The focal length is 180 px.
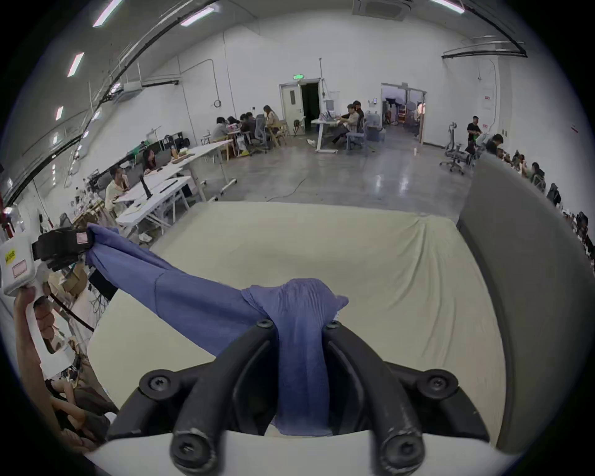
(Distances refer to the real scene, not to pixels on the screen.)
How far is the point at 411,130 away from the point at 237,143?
594.9 cm

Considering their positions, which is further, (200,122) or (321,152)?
(200,122)

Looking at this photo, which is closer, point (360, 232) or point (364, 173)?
point (360, 232)

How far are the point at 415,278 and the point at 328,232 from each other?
468mm

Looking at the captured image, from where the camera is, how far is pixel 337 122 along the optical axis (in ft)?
11.207

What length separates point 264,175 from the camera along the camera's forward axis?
2.936 meters

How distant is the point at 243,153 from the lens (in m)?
4.179

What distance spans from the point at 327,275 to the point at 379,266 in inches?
9.08

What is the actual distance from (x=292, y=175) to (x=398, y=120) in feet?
17.121

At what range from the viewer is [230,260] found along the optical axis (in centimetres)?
79.8

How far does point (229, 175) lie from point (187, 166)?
160.8 cm

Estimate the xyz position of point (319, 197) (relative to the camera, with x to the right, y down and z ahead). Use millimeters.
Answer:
(274, -505, 2160)

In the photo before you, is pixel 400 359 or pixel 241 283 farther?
pixel 241 283

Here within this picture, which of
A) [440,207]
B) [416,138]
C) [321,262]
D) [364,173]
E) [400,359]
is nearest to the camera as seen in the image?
[400,359]

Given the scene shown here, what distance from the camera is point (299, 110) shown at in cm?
526.6

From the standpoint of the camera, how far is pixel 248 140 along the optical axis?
3.936 m

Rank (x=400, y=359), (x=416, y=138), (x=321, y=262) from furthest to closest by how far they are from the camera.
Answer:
(x=416, y=138) → (x=321, y=262) → (x=400, y=359)

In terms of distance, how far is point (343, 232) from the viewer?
87.4 cm

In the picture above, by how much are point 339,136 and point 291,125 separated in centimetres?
282.2

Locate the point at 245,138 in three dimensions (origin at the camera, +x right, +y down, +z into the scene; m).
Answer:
(-1.330, -2.541, 3.937)

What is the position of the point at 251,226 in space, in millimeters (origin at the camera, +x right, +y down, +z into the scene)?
(-268, -70, 993)

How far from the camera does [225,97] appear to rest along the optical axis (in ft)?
16.939

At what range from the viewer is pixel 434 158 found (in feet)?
11.654
